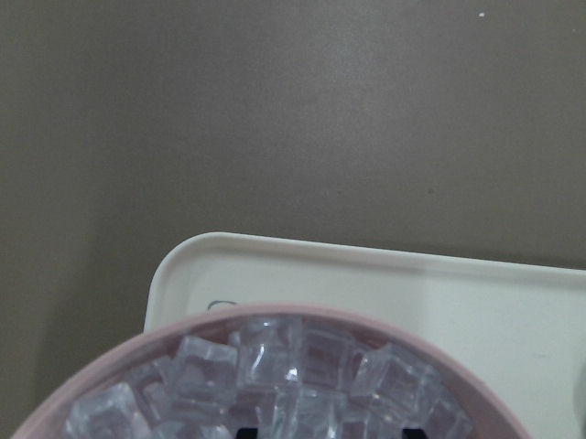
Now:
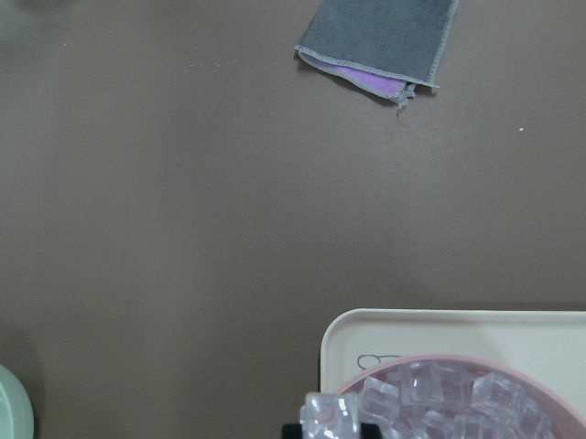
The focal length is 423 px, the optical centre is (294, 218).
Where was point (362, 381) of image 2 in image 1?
[173, 341]
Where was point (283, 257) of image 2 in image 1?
[118, 146]
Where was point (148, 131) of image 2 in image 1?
out of view
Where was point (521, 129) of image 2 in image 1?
[483, 14]
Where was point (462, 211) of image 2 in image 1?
[389, 114]
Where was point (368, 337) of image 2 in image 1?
[229, 275]
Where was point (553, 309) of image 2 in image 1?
[487, 260]
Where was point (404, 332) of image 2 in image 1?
[282, 273]
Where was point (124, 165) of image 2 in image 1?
out of view
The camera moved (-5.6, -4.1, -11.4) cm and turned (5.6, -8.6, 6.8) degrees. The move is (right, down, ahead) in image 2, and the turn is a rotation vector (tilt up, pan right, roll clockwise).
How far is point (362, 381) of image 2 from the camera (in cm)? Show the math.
Match in image 1: (173, 341)
Lens distortion: small
With the camera's turn undone = (173, 341) rotated by (-5.6, 8.6, -6.8) degrees = (254, 393)
Parallax in x = 254 - 362 = -108 px
Pixels from centre = 254 - 294 = -40 px
Depth = (focal length × move right - pixels from centre × move ahead) / parallax = (423 × (-5.6) - (-40) × (-11.4)) / (-108) = (-2368.8 - 456) / (-108) = -2824.8 / (-108) = 26.2 cm
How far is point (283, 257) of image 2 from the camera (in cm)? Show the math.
Match in image 1: (118, 146)
Lens distortion: small
With the camera's turn undone = (118, 146) rotated by (-5.6, 8.6, -6.8) degrees = (185, 207)
Parallax in x = 185 - 283 = -98 px
Pixels from centre = 185 - 294 = -109 px
Depth = (focal length × move right - pixels from centre × move ahead) / parallax = (423 × (-5.6) - (-109) × (-11.4)) / (-98) = (-2368.8 - 1242.6) / (-98) = -3611.4 / (-98) = 36.9 cm
